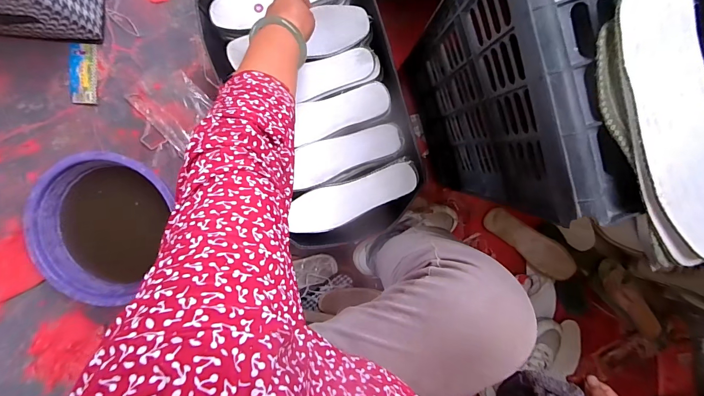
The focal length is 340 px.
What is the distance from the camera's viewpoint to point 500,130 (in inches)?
15.97

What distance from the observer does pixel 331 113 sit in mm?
593

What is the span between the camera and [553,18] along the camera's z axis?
0.920ft

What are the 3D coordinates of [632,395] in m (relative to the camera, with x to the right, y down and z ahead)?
(0.683, 0.481, 0.827)

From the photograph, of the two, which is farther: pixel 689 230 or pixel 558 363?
pixel 558 363

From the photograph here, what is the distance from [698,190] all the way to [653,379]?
805 mm

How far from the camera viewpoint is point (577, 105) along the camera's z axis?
29.0cm

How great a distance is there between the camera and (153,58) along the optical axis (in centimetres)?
70.4

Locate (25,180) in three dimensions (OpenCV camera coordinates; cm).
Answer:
(-70.9, -3.7, 73.9)

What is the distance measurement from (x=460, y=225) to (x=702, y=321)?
0.64 meters

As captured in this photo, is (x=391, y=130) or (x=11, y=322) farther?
(x=11, y=322)

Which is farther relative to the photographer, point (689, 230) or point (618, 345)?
point (618, 345)

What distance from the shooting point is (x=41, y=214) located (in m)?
0.66

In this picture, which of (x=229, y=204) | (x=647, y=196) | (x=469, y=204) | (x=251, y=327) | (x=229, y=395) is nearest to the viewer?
(x=229, y=395)

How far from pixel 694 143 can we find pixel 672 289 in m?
0.68

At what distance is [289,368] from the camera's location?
0.695ft

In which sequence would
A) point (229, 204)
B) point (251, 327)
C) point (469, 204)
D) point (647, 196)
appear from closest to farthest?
point (251, 327), point (229, 204), point (647, 196), point (469, 204)

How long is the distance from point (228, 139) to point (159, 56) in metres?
0.55

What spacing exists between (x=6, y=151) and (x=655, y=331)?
4.929 ft

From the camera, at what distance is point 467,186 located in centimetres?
59.2

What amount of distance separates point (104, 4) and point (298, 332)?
810 mm

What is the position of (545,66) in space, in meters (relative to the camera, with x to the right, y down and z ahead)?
(0.160, -0.109, 0.281)

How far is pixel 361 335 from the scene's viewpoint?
357mm
